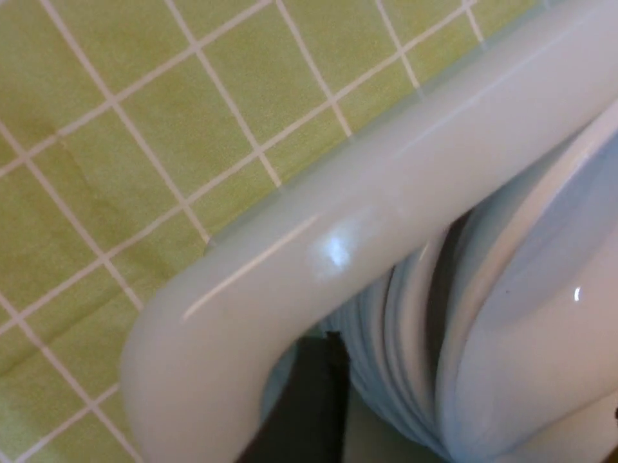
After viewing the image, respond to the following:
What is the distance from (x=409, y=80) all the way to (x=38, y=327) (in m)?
0.184

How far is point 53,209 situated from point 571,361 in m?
0.193

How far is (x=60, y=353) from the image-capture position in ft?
0.721

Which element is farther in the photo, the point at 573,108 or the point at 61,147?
the point at 61,147

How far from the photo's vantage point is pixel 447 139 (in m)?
0.109

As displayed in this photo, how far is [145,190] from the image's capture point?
0.735ft

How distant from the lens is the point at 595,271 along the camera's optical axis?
0.211m

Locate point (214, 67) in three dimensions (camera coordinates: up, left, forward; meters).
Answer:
(0.064, 0.037, 0.226)

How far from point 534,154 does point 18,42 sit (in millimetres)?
174

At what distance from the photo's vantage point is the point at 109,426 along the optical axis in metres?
0.230

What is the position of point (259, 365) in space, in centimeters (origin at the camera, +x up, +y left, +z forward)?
(-2.4, 0.9, 10.3)

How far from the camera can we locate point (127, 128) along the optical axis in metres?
0.217

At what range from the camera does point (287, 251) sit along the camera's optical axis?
10.1cm

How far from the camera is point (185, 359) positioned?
98 millimetres

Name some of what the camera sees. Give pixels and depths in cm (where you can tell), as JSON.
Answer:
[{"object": "white box", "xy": [308, 244], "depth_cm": 10.2}, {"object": "top plate", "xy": [552, 256]}]

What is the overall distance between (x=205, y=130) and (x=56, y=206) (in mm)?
64

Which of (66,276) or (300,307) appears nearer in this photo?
(300,307)
